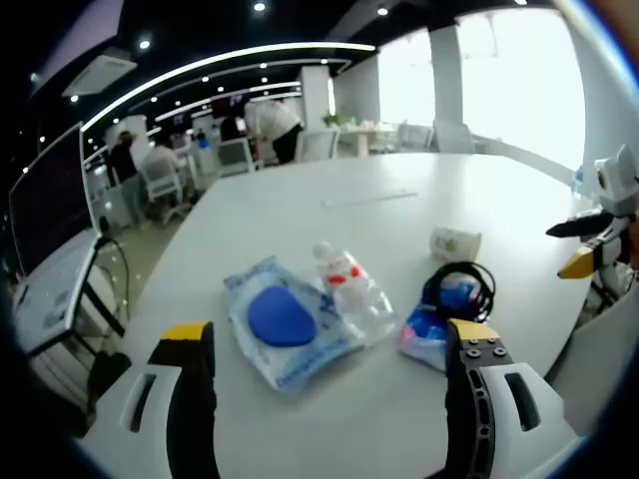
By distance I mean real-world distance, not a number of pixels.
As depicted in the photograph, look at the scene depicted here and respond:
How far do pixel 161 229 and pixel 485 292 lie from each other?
3.351m

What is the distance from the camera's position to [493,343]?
0.215 feet

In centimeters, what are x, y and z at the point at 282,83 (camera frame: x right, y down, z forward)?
(-133.5, -440.5, 495.5)

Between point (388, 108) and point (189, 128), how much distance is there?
11.978 ft

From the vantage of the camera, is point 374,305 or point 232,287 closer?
point 374,305

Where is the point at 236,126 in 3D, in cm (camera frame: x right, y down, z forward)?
(-101.1, -119.1, 196.8)

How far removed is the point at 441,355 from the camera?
16.6 cm

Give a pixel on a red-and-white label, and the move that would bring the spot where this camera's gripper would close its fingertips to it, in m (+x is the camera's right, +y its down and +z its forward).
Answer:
(351, 284), offset (0.030, 0.008, 0.113)

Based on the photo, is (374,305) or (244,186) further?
(244,186)

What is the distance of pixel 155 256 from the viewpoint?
176.6cm

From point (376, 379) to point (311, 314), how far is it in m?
0.113

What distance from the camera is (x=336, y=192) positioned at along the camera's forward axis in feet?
2.112

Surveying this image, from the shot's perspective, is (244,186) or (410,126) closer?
(244,186)

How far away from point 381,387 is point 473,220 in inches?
17.91

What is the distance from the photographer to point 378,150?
109.05 inches

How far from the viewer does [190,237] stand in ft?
1.540

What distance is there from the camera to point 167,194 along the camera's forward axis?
87.57 inches

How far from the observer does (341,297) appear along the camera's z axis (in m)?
0.238
